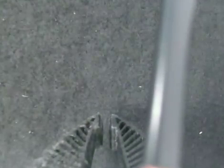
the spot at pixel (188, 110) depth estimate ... 0.131 m
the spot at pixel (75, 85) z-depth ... 0.136 m
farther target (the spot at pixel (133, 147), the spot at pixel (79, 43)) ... the spot at pixel (79, 43)
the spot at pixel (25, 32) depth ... 0.142 m
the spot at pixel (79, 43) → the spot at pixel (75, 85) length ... 0.027 m
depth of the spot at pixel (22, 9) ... 0.144 m
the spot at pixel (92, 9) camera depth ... 0.141 m
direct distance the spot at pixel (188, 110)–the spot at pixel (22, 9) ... 0.122 m
